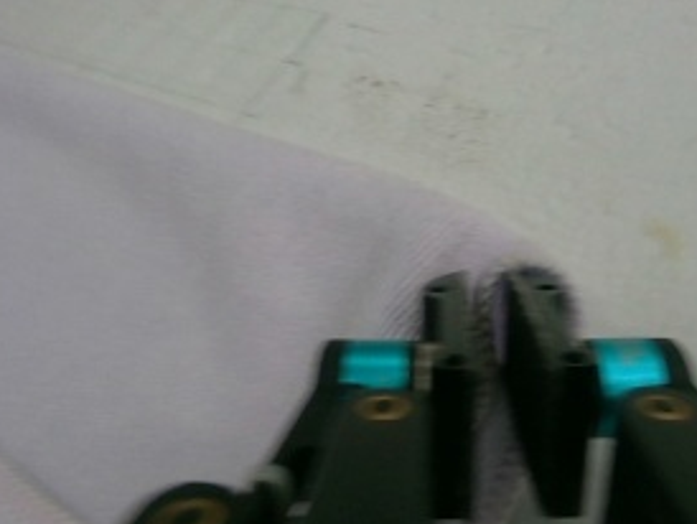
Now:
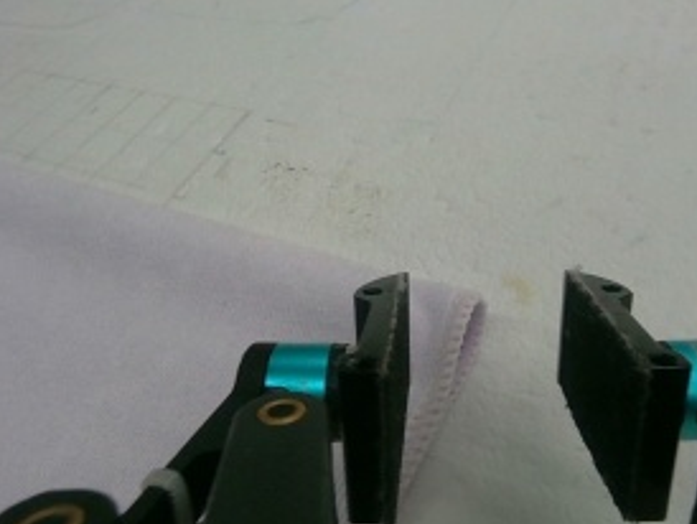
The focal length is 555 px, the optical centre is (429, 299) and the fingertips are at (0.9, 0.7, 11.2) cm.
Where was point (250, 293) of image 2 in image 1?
[326, 228]
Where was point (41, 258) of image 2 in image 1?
[101, 182]
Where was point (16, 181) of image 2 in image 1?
[73, 94]
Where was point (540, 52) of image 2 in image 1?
out of view
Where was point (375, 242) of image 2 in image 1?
[481, 175]
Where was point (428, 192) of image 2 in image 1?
[546, 114]
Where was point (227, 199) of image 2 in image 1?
[305, 119]
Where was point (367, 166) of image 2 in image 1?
[469, 82]
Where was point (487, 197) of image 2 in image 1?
[620, 122]
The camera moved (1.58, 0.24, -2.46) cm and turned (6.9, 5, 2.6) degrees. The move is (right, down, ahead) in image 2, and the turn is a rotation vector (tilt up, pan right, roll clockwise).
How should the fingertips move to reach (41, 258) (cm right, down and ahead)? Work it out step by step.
In image 1: (101, 182)
Lens distortion: small
Without the rotation = (101, 182) rotated by (-6.9, -5, -2.6) degrees = (35, 262)
Parallax in x = 35 − 41 = -6 px, too small to triangulate
Estimated depth ≈ 18.1 cm
Right of the camera ≈ -12.8 cm
Down from the camera ≈ -1.4 cm
Offset = (right, down, depth) − fingertips = (-12.8, -1.4, 18.1) − (0.9, 0.7, 11.2) = (-13.7, -2.1, 6.9) cm
Is that point where the fingertips would close? no
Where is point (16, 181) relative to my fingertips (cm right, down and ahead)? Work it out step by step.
In image 1: (73, 94)
Lens distortion: small
Without the rotation = (73, 94) rotated by (-6.9, -5, -2.6) degrees = (7, 174)
Parallax in x = 7 − 16 = -9 px, too small to triangulate
Estimated depth ≈ 20.8 cm
Right of the camera ≈ -15.7 cm
Down from the camera ≈ -4.5 cm
Offset = (right, down, depth) − fingertips = (-15.7, -4.5, 20.8) − (0.9, 0.7, 11.2) = (-16.6, -5.2, 9.6) cm
Is that point where the fingertips would close? no
